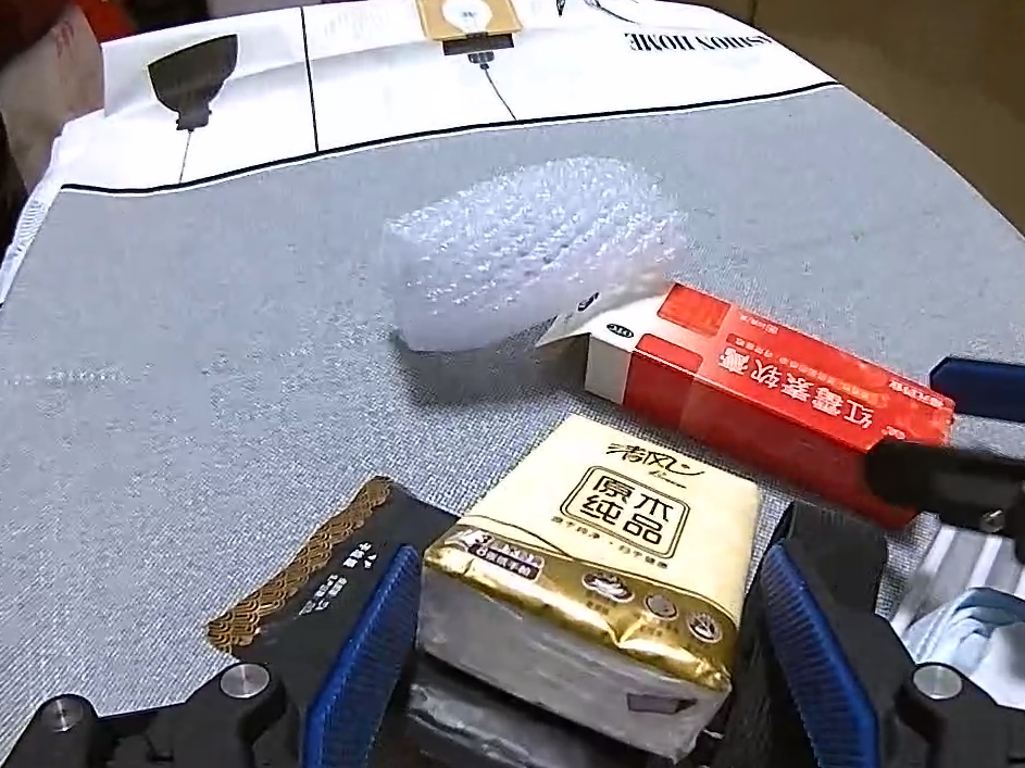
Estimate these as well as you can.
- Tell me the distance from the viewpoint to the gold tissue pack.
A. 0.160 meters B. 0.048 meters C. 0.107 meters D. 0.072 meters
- C
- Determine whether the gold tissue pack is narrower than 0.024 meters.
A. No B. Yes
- A
